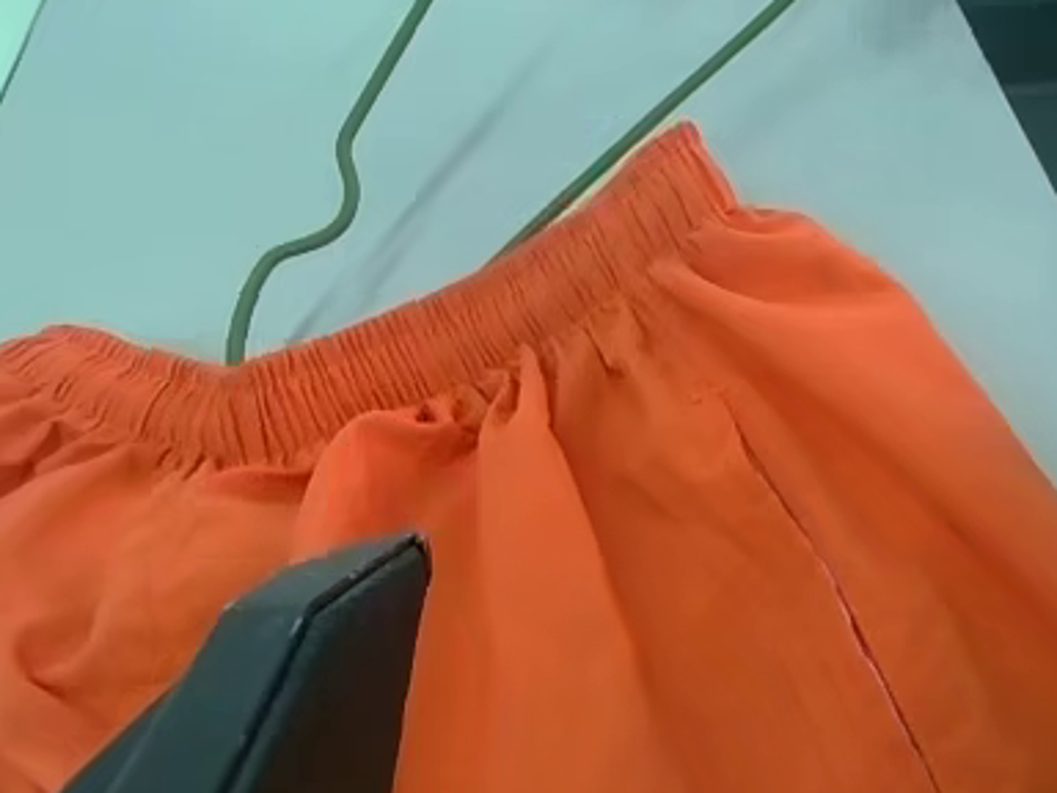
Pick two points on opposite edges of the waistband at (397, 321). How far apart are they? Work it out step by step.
Real size ≈ 18.0 cm
Endpoints: (91, 420), (714, 219)
Apparent size = √((714 − 91)² + (420 − 219)²) = 655 px
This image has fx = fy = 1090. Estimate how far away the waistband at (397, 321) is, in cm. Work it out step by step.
Depth = focal length × real size ÷ apparent size = 1090 × 18.0 ÷ 655 = 30.0 cm
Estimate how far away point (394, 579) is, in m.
0.09
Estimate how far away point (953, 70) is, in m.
0.32
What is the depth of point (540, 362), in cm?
26.9
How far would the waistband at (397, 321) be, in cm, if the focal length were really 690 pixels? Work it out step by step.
Depth = focal length × real size ÷ apparent size = 690 × 18.0 ÷ 655 = 19.0 cm
